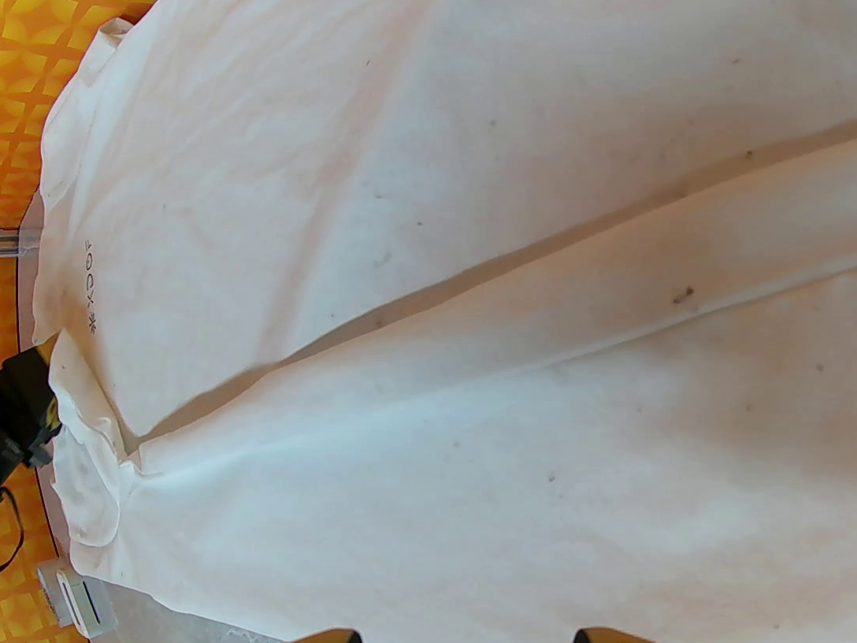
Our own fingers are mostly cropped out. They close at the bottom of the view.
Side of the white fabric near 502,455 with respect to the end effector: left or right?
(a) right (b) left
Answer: a
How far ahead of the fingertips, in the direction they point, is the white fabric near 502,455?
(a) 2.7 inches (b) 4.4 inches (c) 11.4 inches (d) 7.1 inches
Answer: a
